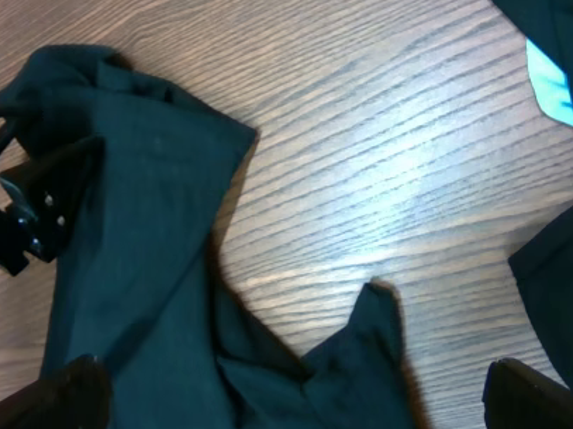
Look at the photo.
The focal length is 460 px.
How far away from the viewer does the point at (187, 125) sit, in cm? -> 31.4 cm
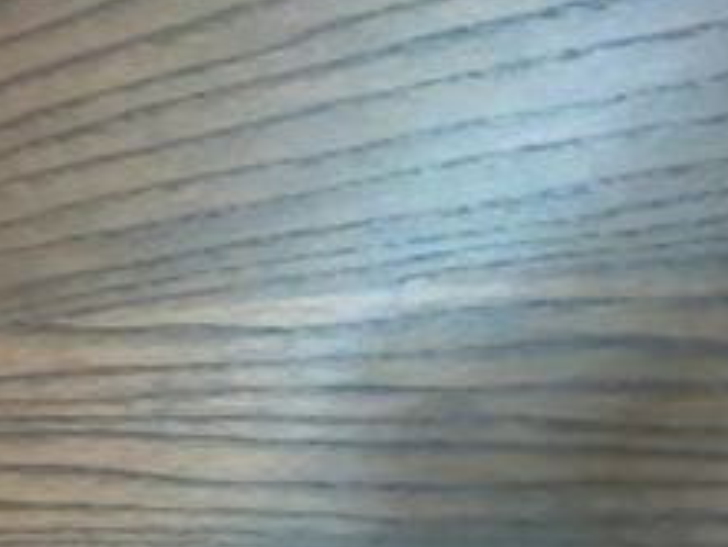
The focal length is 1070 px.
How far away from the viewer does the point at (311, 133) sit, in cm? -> 24.3 cm
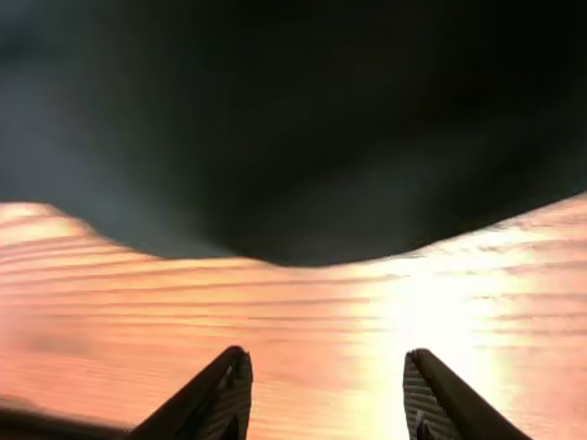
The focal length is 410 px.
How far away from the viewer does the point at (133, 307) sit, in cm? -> 19.3 cm
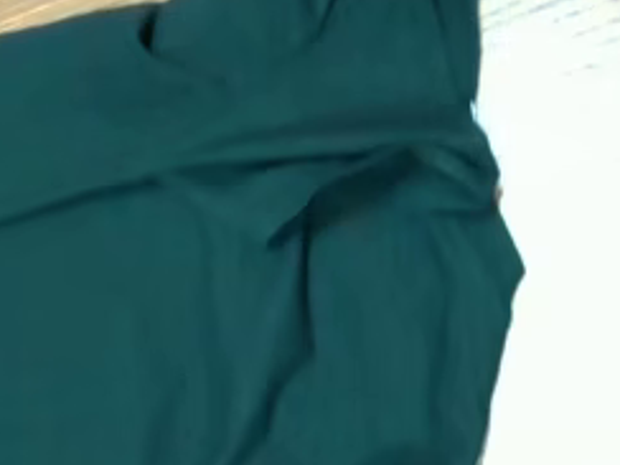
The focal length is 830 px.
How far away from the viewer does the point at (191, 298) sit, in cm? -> 48.0 cm
